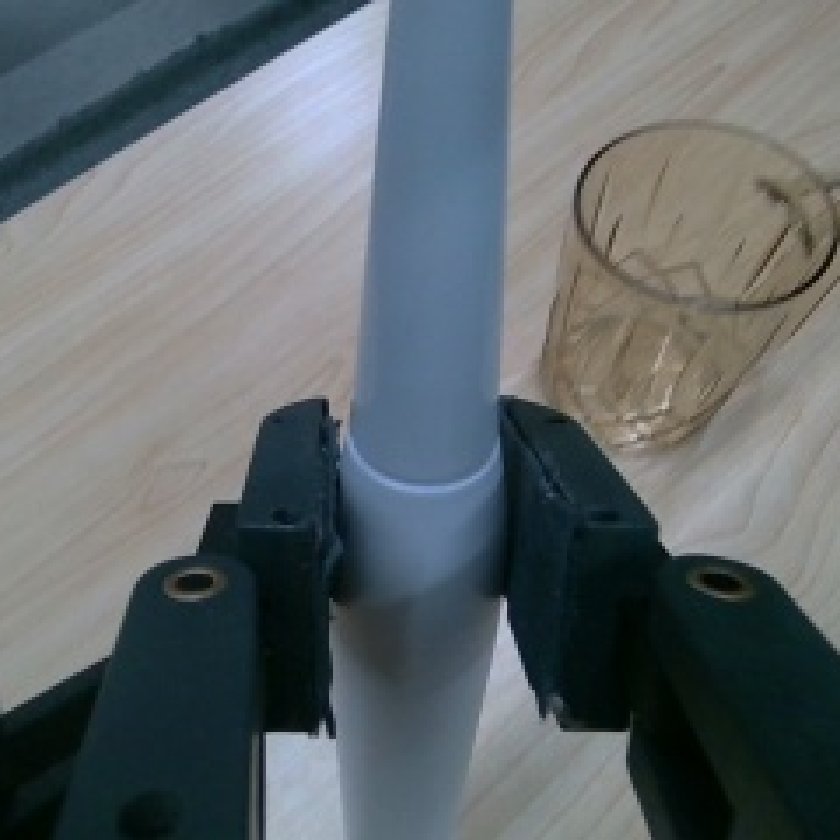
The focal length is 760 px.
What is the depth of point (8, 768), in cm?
6.0
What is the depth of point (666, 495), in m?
0.291
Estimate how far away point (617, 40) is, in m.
0.422
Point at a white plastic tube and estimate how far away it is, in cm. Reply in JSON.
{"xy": [421, 460], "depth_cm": 8.7}
